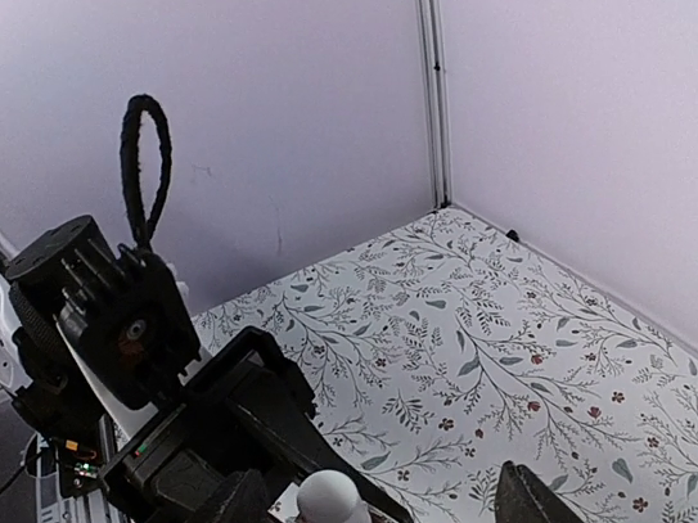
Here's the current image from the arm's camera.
What's the fingertip-to-target distance if the target is the bottle near (x=334, y=514)? 14 mm
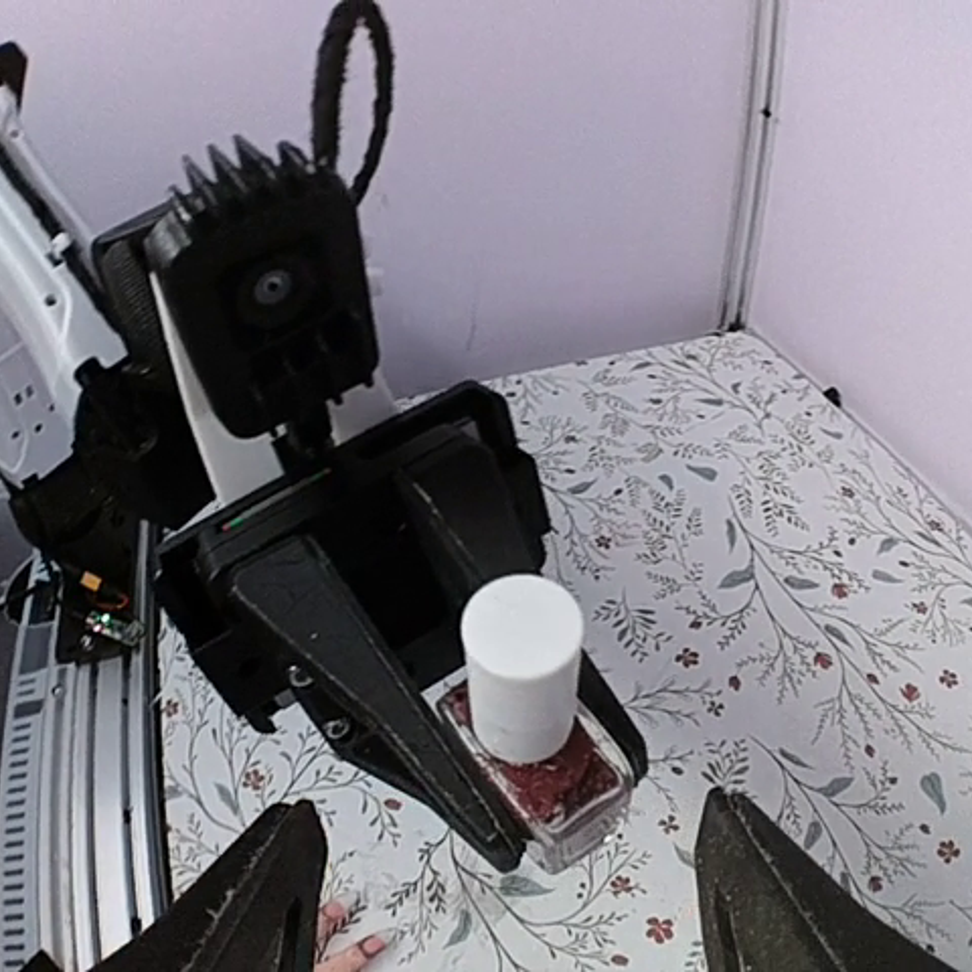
What's the fingertip-to-target distance if the target is the bottle? 15 mm
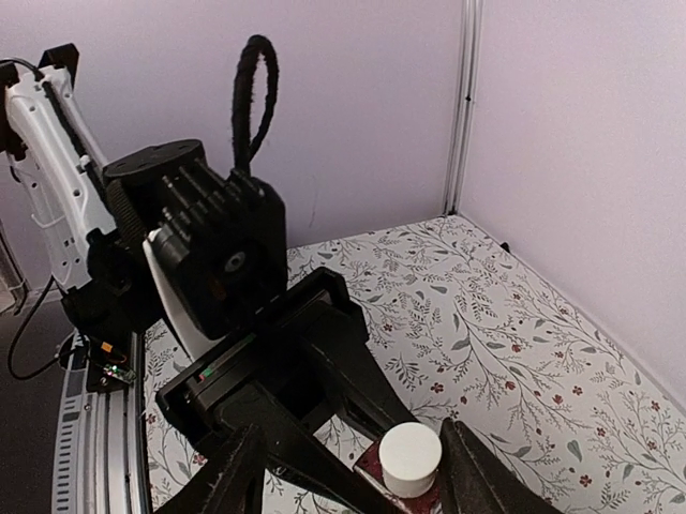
What's the fingertip-to-target distance if the target is the white cap? 21 mm
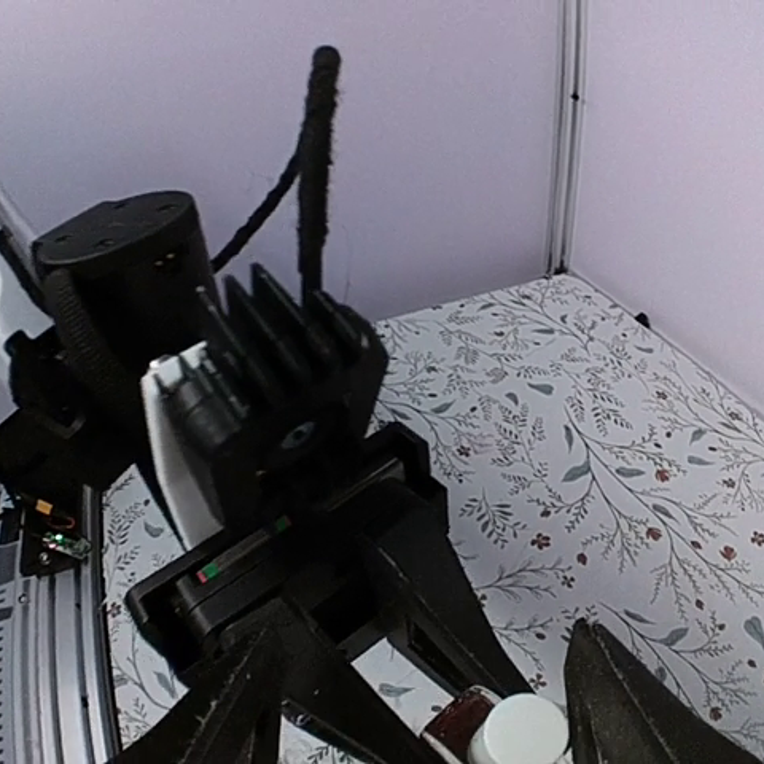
What's the fingertip-to-target distance if the target is the white cap? 24 mm
